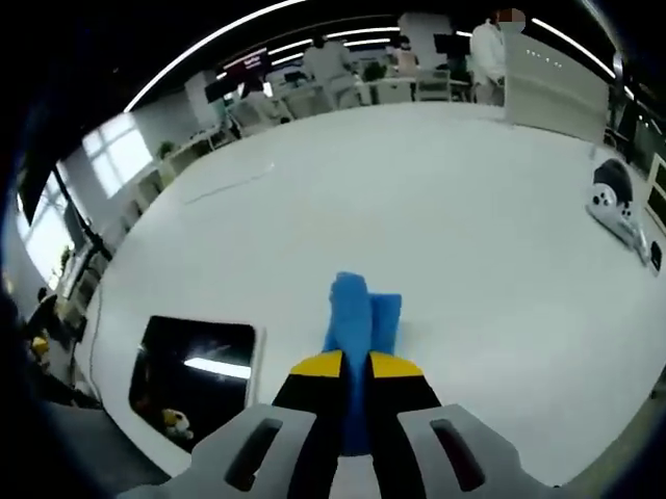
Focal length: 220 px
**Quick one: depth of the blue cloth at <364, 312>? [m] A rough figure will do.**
0.11 metres.

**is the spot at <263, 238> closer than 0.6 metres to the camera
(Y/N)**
Y.

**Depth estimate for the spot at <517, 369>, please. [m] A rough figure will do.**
0.12 metres.

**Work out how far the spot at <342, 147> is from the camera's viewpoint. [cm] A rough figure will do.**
49 centimetres.

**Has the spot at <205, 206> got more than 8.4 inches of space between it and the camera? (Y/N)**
Y.

